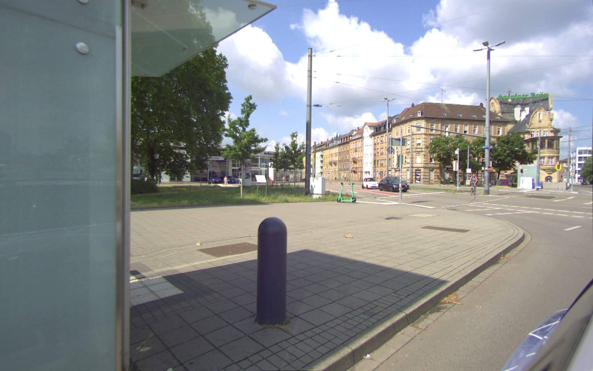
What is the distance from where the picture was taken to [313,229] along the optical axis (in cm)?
909

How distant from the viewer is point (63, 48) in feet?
5.06

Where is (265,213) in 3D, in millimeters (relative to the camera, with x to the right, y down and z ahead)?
(-1046, 1169, 11749)

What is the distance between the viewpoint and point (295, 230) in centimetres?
876

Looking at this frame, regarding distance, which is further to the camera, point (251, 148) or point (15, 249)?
point (251, 148)

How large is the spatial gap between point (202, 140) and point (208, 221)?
24.9m

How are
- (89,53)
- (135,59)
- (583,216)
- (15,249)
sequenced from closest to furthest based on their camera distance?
1. (89,53)
2. (135,59)
3. (15,249)
4. (583,216)

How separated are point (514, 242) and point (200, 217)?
8.77 metres

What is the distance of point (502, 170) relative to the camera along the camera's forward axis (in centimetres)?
6817

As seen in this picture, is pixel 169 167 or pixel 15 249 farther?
pixel 169 167

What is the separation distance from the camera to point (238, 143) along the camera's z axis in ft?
58.9

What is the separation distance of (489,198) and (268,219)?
852 inches

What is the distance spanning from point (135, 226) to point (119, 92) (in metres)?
7.66

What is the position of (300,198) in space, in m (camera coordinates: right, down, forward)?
(0.48, 0.96, 17.93)

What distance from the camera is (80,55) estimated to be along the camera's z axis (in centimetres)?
160

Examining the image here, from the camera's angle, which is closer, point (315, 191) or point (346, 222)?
point (346, 222)

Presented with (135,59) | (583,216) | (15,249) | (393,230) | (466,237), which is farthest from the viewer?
(583,216)

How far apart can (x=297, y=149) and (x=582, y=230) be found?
73.2 ft

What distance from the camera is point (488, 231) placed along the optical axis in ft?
28.4

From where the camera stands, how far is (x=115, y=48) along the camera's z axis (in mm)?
1690

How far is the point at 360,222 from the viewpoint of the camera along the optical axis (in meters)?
10.7

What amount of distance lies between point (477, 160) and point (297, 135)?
54.1 metres

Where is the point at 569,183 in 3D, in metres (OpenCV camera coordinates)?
(49.92, 0.27, 55.19)
